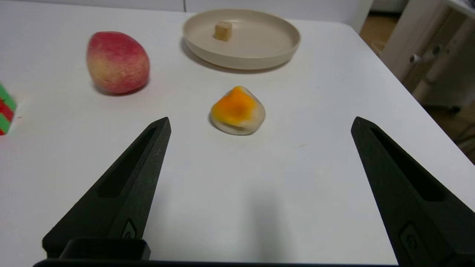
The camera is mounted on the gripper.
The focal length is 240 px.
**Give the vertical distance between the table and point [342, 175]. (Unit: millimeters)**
It's 0 mm up.

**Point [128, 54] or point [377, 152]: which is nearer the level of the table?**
It's point [128, 54].

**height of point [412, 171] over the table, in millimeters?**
Its height is 143 mm.

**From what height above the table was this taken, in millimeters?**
It's 210 mm up.

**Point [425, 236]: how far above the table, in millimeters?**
Its height is 142 mm.

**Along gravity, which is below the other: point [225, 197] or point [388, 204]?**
It's point [225, 197].

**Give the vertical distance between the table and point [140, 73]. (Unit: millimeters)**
It's 31 mm up.

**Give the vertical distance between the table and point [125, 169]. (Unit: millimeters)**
It's 132 mm up.

